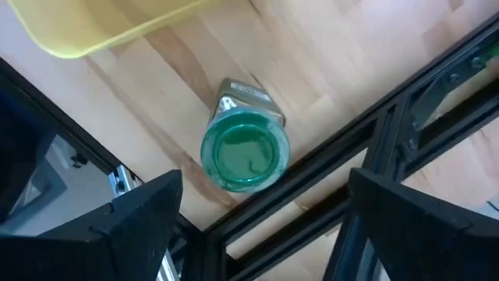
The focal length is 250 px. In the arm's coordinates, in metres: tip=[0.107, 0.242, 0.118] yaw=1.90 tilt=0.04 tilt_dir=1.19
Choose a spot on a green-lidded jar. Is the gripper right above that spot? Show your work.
Green-lidded jar: at (243, 152)
Going straight down, the gripper lands at: (267, 156)
Gap right in the image ≈ -0.012 m
Gap up in the image ≈ 0.002 m
Image right, in the arm's axes = (cos(yaw), sin(yaw)) = (cos(1.90), sin(1.90)) = (-0.323, 0.946)
Image up, in the arm's axes = (-sin(yaw), cos(yaw)) = (-0.946, -0.323)
Move = gap right × image right + gap up × image up = -0.012 × (-0.323, 0.946) + 0.002 × (-0.946, -0.323) = (0.002, -0.012) m
Target = tip + move = (0.107, 0.242) + (0.002, -0.012) = (0.109, 0.230) m
Length of the move = √(0.002² + (-0.012)²) = 0.012 m
Lined up (within 0.02 m)? 0.012 < 0.02, so yes
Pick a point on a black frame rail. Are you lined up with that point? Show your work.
Black frame rail: at (327, 172)
Going straight down, the gripper lands at: (267, 156)
Gap right in the image ≈ 0.067 m
Gap up in the image ≈ -0.060 m
Image right, in the arm's axes = (cos(yaw), sin(yaw)) = (cos(1.90), sin(1.90)) = (-0.323, 0.946)
Image up, in the arm's axes = (-sin(yaw), cos(yaw)) = (-0.946, -0.323)
Move = gap right × image right + gap up × image up = 0.067 × (-0.323, 0.946) + (-0.060) × (-0.946, -0.323) = (0.035, 0.083) m
Target = tip + move = (0.107, 0.242) + (0.035, 0.083) = (0.142, 0.325) m
Length of the move = √(0.035² + 0.083²) = 0.090 m
Lined up (within 0.02 m)? 0.090 ≥ 0.02, so no
